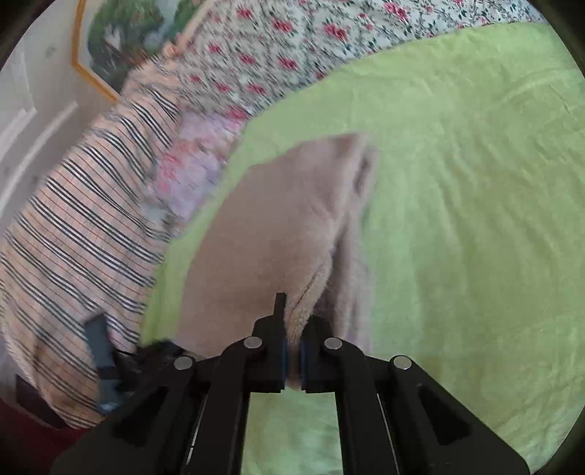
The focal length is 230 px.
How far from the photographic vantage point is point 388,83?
27.5cm

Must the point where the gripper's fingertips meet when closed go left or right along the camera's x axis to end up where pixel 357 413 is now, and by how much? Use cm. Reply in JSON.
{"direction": "right", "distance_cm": 1.8}

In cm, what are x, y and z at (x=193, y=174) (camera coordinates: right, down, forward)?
(-27.2, -19.9, 57.4)

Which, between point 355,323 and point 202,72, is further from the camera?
point 202,72

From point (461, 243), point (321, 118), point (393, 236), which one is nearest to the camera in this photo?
point (461, 243)

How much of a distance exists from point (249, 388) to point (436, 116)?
0.323m

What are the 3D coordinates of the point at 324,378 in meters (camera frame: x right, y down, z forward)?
(0.012, 0.046, 0.068)

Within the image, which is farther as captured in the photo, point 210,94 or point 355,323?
point 210,94

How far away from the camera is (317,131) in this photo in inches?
13.88

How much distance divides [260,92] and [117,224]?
52.4 cm

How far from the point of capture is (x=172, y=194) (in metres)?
0.566

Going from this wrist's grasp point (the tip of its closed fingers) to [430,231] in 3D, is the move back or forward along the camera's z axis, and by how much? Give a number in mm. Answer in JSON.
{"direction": "forward", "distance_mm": 26}

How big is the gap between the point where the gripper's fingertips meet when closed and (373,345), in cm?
6.6

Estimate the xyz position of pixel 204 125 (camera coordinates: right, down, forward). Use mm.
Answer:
(-261, -368, 587)

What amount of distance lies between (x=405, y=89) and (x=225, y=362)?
38.7 centimetres

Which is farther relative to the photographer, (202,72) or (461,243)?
(202,72)

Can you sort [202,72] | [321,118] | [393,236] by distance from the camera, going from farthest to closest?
[202,72] → [321,118] → [393,236]

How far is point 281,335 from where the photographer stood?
0.088 m

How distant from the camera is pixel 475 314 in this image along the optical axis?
100 millimetres

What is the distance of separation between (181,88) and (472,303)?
0.840 m

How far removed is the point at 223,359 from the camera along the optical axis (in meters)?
0.072

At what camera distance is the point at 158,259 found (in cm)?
55.3

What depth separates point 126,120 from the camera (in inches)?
18.48

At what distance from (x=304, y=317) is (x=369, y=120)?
302 millimetres

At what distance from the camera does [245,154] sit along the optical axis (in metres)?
0.508

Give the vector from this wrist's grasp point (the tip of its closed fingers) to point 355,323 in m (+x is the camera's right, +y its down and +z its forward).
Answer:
(0.043, 0.015, 0.010)

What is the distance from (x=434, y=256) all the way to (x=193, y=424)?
173mm
